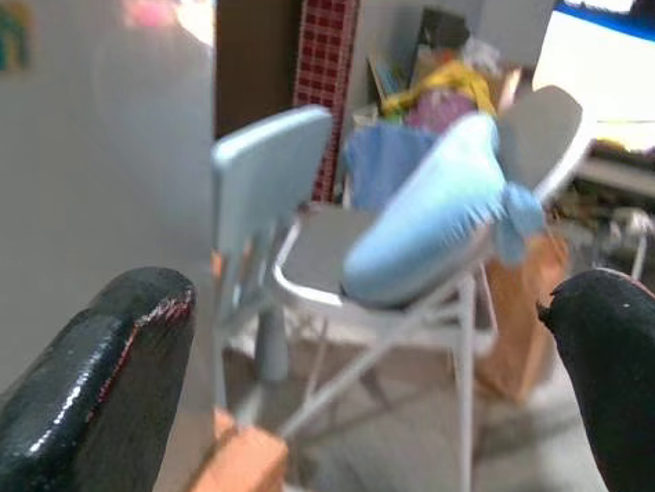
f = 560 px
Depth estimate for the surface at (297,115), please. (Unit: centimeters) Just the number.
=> 95.2
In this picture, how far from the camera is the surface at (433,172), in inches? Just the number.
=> 37.4
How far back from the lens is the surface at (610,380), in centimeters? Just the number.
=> 8.2
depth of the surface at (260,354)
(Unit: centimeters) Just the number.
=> 120.3
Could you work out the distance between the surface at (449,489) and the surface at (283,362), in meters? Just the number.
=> 0.426
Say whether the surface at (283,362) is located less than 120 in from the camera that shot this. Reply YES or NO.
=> YES
